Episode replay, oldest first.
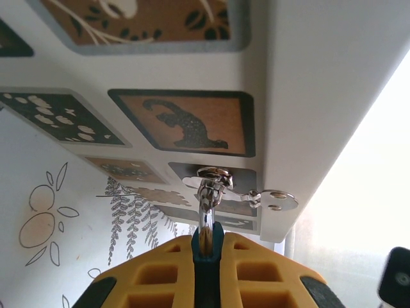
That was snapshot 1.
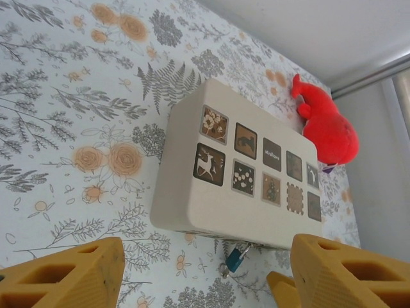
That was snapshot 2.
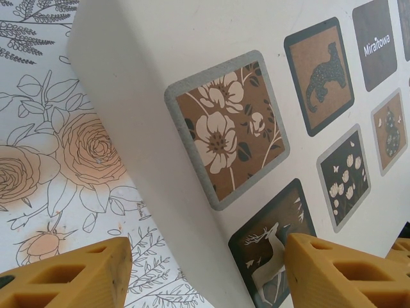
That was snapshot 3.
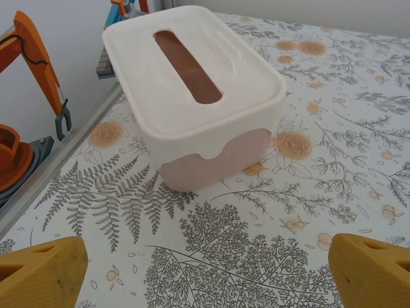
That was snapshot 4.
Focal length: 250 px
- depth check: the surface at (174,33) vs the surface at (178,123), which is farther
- the surface at (174,33)
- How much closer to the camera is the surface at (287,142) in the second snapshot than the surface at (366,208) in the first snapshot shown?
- 23.2 centimetres
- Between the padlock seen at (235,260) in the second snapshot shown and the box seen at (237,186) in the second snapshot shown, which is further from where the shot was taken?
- the padlock
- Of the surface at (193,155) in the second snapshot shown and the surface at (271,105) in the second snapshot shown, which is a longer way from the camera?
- the surface at (271,105) in the second snapshot shown
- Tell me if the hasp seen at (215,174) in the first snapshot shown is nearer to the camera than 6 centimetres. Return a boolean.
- false
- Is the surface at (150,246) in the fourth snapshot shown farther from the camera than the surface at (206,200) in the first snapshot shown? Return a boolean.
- true
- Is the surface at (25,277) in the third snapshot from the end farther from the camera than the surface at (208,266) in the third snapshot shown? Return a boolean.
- false
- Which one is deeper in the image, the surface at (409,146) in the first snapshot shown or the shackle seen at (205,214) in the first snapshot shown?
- the surface at (409,146) in the first snapshot shown
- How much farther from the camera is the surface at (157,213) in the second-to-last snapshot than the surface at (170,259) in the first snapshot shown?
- 6.2 centimetres
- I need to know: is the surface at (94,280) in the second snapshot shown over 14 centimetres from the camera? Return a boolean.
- false
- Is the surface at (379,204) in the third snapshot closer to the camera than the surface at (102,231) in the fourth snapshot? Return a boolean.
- true
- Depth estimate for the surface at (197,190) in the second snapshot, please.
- 25.1 centimetres
